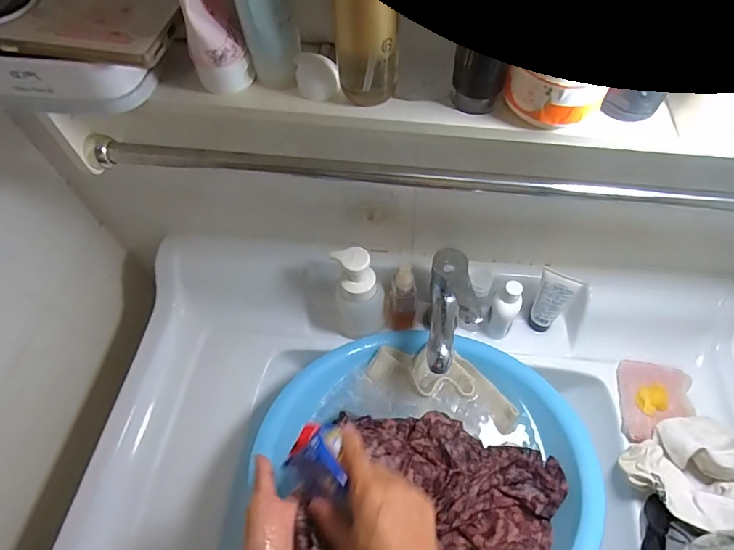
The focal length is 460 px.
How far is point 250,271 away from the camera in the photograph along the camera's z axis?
2.216ft

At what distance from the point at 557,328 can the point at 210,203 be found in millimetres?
602

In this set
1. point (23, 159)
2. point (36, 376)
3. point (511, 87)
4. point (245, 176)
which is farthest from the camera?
point (245, 176)

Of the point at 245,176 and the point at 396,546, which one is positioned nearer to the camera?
the point at 396,546

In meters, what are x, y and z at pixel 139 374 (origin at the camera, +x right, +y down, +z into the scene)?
(-0.296, 0.131, 0.635)

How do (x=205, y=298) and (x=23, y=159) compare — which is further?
(x=205, y=298)

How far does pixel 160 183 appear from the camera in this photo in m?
0.730

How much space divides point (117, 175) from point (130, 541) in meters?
0.465

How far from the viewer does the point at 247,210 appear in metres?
0.841

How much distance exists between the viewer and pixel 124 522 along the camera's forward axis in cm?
55.3

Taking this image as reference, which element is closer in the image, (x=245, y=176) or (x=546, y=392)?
(x=546, y=392)

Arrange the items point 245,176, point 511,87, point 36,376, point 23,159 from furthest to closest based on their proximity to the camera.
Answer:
point 245,176 > point 36,376 > point 23,159 > point 511,87

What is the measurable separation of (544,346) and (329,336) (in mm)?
325

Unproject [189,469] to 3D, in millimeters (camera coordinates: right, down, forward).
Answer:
(-219, 244, 597)

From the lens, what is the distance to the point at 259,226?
86.4 centimetres

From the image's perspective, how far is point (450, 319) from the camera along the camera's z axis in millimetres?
552

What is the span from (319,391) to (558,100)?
0.452 metres

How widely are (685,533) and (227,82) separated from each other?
636 millimetres

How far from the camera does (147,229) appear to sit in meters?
0.752

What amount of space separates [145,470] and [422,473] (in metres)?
0.343

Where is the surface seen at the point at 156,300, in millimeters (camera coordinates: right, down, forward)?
(-292, 36, 675)

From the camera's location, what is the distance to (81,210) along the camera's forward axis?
63.6 cm

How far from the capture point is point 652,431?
557 millimetres
